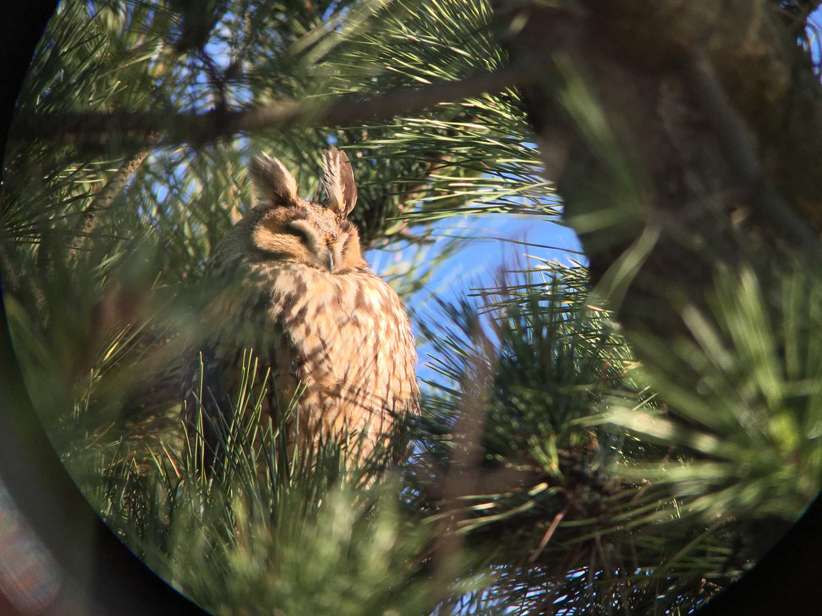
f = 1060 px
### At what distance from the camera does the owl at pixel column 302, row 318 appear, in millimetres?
roughly 891 millimetres

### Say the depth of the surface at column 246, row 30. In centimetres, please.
roughly 52.3 centimetres

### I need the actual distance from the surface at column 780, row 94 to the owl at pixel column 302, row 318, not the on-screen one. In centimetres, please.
roughly 45.6 centimetres

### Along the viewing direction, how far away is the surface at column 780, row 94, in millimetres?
roughly 556 millimetres

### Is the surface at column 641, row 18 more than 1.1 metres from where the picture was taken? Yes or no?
no

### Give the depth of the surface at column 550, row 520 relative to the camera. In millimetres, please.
roughly 575 millimetres

